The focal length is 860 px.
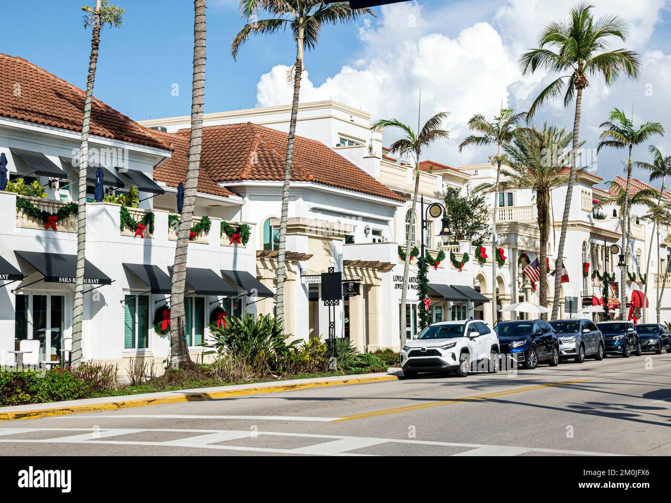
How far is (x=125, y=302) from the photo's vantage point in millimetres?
26439

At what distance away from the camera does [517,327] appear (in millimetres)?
32671

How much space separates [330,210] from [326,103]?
35.8 ft

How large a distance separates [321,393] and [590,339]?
20133 mm

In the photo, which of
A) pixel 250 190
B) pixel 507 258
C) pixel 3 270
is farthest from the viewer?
pixel 507 258

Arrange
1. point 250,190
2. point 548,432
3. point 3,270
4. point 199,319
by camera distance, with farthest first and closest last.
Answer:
1. point 250,190
2. point 199,319
3. point 3,270
4. point 548,432

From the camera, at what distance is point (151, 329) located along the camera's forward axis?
90.5ft

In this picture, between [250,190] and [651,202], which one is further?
[651,202]

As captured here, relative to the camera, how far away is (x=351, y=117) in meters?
50.2

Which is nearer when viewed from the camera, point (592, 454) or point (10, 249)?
point (592, 454)

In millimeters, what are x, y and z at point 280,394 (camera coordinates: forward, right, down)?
(20794, -1341, 3466)

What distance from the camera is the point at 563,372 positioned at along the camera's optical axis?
1112 inches

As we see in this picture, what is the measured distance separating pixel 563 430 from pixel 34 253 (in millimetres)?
15926

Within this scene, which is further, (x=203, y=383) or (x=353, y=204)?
(x=353, y=204)

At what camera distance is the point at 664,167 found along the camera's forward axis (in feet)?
211

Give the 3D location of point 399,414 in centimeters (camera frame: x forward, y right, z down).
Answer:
(1512, 113, 288)

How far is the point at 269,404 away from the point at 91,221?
1077 centimetres

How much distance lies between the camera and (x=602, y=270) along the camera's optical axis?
2841 inches

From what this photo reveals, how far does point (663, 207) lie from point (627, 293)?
8.90 meters

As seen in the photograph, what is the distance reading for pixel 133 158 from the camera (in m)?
29.6
